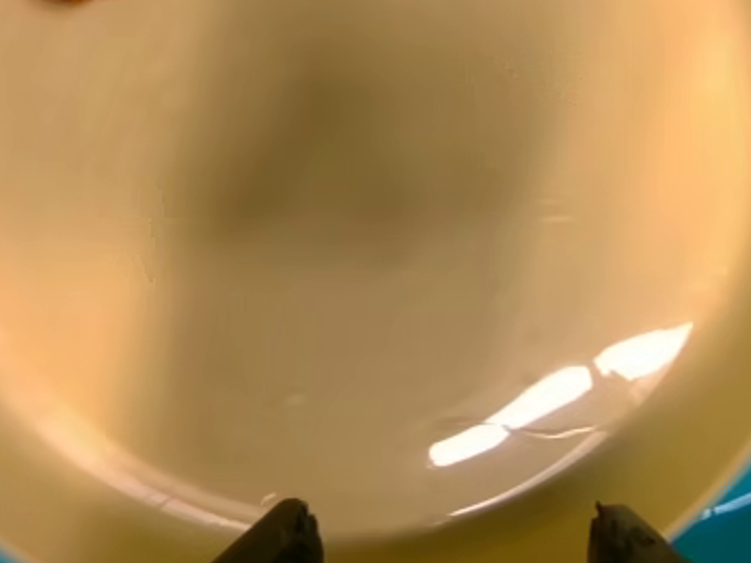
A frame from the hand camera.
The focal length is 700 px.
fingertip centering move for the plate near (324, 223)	left 2.4 cm, up 2.4 cm
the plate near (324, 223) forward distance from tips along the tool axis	5.6 cm
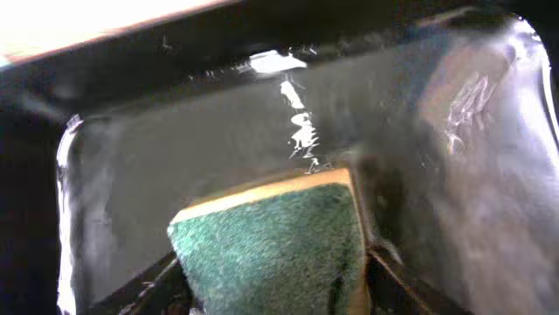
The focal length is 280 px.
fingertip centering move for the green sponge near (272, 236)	left 0.1 cm, up 1.8 cm
